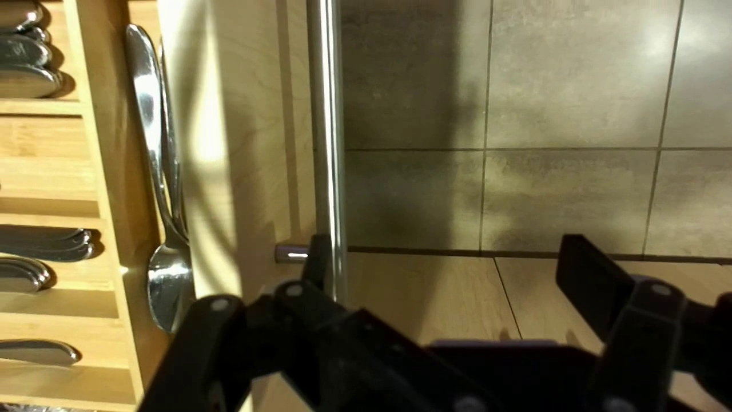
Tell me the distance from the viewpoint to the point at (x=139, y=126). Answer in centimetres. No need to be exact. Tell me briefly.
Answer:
About 22 centimeters.
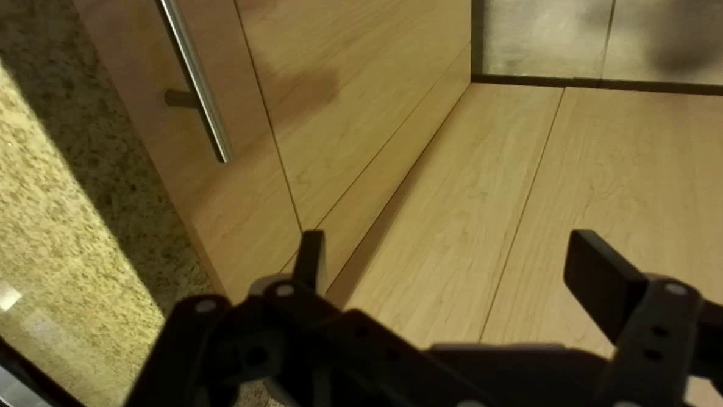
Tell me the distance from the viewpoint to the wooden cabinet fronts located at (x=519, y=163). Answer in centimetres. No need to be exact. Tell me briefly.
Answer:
About 64 centimeters.
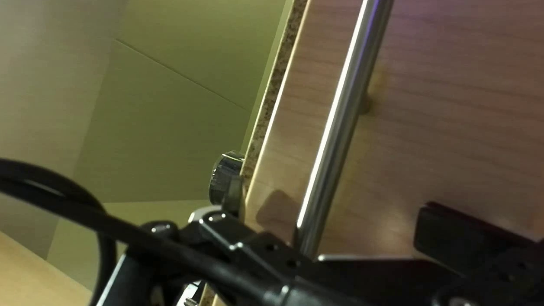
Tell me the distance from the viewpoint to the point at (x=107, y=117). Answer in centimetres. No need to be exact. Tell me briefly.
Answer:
About 269 centimeters.
